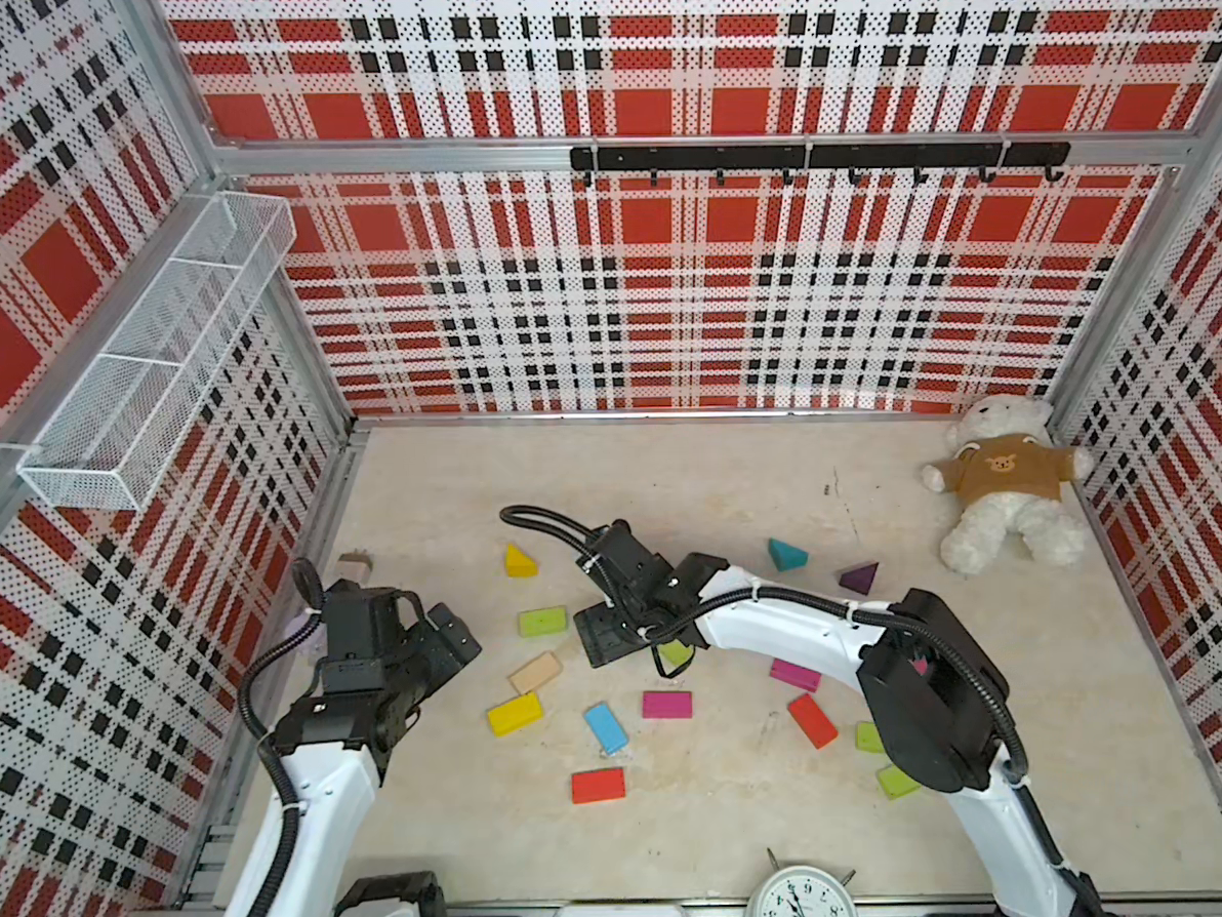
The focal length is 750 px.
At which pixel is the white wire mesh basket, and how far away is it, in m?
(103, 450), 0.693 m
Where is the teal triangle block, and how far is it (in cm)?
(787, 557), 104.7 cm
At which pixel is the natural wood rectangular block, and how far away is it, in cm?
(536, 673), 94.7 cm
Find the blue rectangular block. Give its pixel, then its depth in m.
(609, 731), 0.903 m
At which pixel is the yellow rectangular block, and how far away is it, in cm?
(515, 713), 91.4 cm
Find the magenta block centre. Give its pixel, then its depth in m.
(654, 705), 0.919 m
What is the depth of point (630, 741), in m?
0.898
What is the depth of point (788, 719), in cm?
91.3
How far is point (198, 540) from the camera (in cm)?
91.2
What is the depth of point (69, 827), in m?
0.707
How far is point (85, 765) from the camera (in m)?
0.729
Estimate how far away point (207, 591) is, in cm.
92.4
